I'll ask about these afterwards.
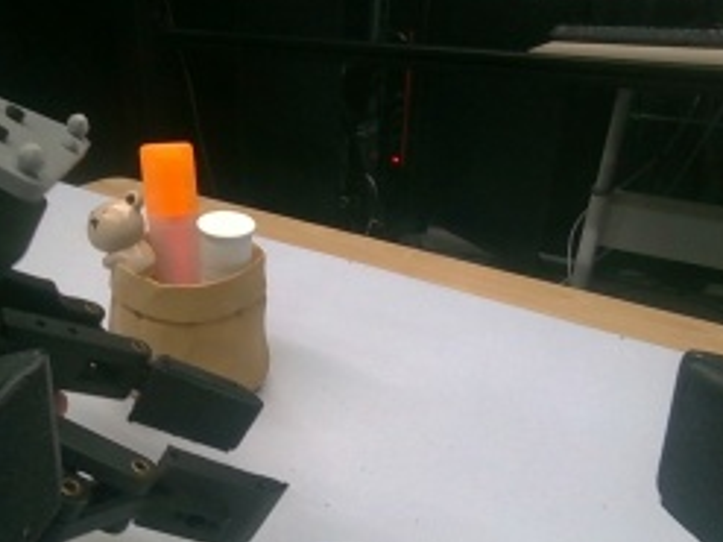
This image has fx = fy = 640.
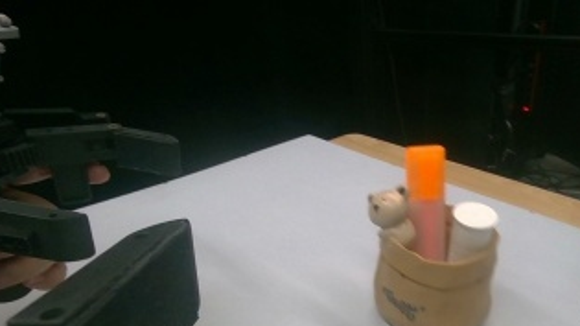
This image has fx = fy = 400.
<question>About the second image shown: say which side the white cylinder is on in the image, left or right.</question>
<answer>right</answer>
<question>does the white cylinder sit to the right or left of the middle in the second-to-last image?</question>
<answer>left</answer>
